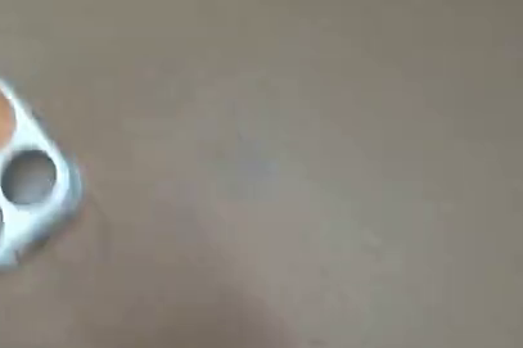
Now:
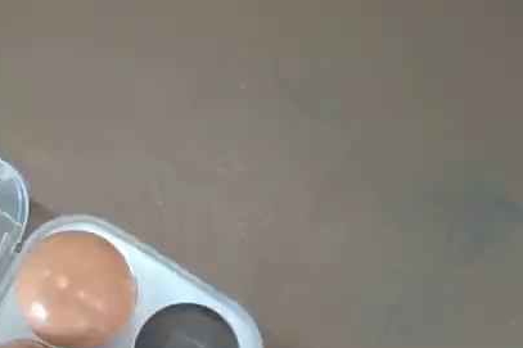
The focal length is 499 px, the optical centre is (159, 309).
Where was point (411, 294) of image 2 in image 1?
[190, 202]
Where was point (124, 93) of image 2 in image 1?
[63, 20]
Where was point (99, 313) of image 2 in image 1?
out of view
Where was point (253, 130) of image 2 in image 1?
[129, 67]
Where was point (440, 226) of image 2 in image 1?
[221, 164]
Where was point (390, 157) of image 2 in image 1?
[205, 110]
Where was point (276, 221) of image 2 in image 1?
[124, 128]
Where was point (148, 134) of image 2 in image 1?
[68, 50]
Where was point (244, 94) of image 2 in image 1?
[132, 43]
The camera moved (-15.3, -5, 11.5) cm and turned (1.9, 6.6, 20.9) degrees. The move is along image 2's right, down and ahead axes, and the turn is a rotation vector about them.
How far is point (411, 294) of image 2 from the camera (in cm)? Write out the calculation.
Match in image 1: (190, 202)
Lens distortion: small
Corrected for the turn = (190, 202) rotated by (-1.9, -6.6, -20.9) degrees = (97, 225)
Parallax in x = 97 − 411 = -314 px
Pixels from centre = 97 − 159 = -62 px
Depth = (focal length × move right − pixels from centre × move ahead) ÷ parallax = (499 × (-15.3) − (-62) × 11.5) ÷ (-314) = (-7634.7 − (-713)) ÷ (-314) = -6921.7 ÷ (-314) = 22.0 cm
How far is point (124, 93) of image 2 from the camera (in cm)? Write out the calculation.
Match in image 1: (63, 20)
Lens distortion: small
Corrected for the turn = (63, 20) rotated by (-1.9, -6.6, -20.9) degrees = (-92, 95)
Parallax in x = -92 − 124 = -216 px
Pixels from centre = -92 − 159 = -251 px
Depth = (focal length × move right − pixels from centre × move ahead) ÷ parallax = (499 × (-15.3) − (-251) × 11.5) ÷ (-216) = (-7634.7 − (-2886.5)) ÷ (-216) = -4748.2 ÷ (-216) = 22.0 cm
